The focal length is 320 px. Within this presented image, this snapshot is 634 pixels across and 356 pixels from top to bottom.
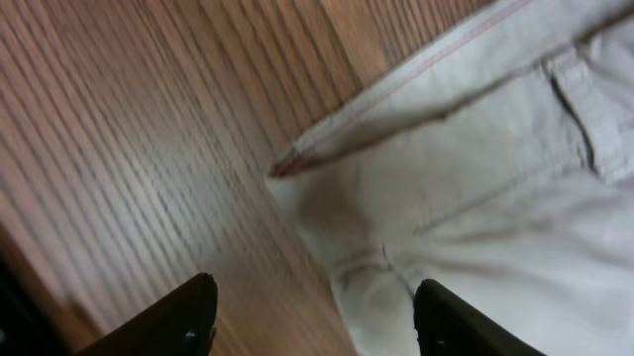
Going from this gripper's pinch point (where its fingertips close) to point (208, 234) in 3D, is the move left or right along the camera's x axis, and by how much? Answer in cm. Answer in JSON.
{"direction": "left", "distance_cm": 5.1}

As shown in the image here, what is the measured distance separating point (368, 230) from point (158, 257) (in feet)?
0.333

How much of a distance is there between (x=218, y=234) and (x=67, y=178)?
0.242 feet

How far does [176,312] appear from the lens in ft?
0.231

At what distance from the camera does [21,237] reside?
153 mm

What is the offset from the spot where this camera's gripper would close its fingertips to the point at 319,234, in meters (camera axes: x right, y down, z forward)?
(0.002, -0.007, 0.057)

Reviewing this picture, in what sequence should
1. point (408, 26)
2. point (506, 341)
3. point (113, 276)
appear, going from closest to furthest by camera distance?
point (506, 341)
point (408, 26)
point (113, 276)

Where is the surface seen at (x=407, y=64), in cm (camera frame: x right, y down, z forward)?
(3.8, -4.9, 13.8)

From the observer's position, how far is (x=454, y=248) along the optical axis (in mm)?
153

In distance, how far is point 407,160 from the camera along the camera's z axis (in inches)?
5.72

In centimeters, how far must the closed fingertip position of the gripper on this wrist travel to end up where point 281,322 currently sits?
7.8

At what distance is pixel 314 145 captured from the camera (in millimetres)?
144

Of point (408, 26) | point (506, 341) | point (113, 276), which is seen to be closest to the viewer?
point (506, 341)

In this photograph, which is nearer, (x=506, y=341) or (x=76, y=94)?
(x=506, y=341)

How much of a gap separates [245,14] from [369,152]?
7.9cm

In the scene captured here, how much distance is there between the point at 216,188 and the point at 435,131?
0.102 m

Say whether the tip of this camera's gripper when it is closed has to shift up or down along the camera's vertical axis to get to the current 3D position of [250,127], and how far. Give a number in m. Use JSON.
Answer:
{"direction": "up", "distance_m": 0.057}

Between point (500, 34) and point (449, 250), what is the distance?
0.099 metres

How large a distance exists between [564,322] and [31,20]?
0.283 m

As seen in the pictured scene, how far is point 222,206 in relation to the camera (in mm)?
150

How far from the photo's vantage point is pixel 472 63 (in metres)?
0.137

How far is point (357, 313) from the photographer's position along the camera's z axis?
0.160m

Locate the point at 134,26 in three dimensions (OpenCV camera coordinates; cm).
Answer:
(-7.8, -6.5, 13.5)

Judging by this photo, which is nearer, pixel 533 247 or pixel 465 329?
pixel 465 329

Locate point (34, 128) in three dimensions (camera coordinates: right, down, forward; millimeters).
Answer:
(-128, -23, 143)

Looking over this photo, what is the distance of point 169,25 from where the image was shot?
5.30 inches

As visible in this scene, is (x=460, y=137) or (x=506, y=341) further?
(x=460, y=137)
